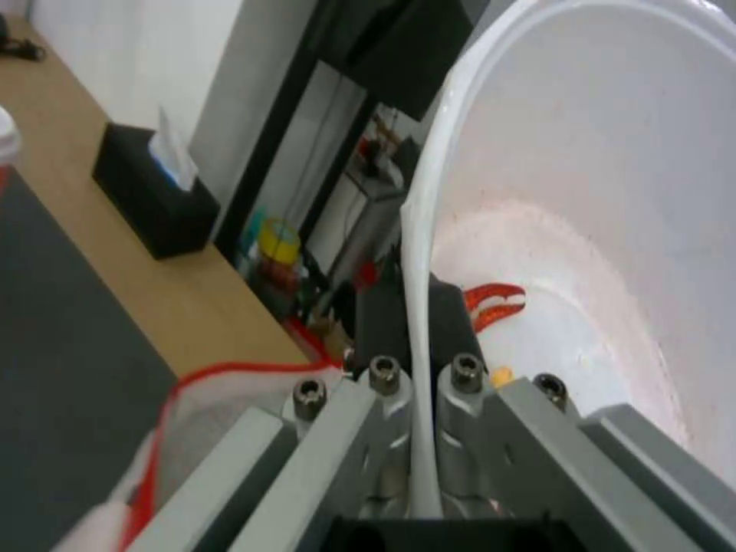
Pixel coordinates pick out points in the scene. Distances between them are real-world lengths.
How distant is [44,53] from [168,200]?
20.02 inches

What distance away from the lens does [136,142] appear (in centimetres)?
72.9

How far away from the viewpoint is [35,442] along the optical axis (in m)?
0.432

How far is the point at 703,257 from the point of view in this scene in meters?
0.185

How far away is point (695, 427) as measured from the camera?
193 millimetres

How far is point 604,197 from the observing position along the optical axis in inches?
7.72

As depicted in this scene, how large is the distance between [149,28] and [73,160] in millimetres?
276

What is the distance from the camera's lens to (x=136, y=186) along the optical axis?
2.291 feet

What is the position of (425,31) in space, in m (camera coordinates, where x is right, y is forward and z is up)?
(0.166, 1.105, 0.543)

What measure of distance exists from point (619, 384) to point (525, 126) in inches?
4.71

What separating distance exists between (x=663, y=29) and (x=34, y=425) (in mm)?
631

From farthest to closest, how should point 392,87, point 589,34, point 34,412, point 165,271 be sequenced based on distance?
1. point 392,87
2. point 165,271
3. point 34,412
4. point 589,34

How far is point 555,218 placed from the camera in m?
0.203

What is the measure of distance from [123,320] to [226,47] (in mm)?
461

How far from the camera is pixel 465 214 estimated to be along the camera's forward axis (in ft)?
0.619

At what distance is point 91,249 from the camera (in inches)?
25.18

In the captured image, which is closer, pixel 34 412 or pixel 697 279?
pixel 697 279

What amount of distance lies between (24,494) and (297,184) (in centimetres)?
98.3

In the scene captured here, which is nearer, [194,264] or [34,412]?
[34,412]

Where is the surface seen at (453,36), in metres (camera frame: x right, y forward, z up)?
(0.291, 1.282, 0.617)

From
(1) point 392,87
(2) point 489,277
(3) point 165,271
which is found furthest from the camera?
(1) point 392,87

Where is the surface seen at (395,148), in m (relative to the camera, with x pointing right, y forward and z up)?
(0.162, 2.324, 0.589)

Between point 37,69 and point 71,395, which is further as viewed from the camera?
point 37,69
